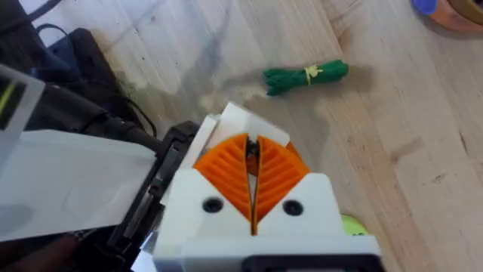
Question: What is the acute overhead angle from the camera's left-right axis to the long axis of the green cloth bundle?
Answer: 11 deg

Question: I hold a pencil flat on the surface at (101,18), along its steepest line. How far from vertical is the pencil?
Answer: 90 deg

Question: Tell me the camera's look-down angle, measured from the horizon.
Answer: 76 deg

